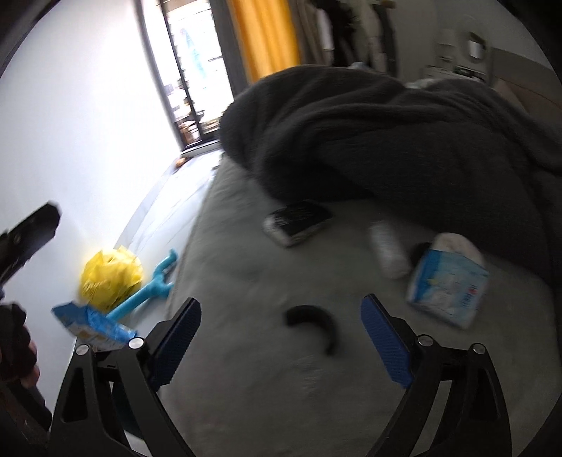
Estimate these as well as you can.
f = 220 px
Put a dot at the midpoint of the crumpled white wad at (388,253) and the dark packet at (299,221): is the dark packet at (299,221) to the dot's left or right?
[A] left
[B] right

A

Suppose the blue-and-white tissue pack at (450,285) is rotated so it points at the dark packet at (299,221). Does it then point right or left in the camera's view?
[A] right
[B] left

B

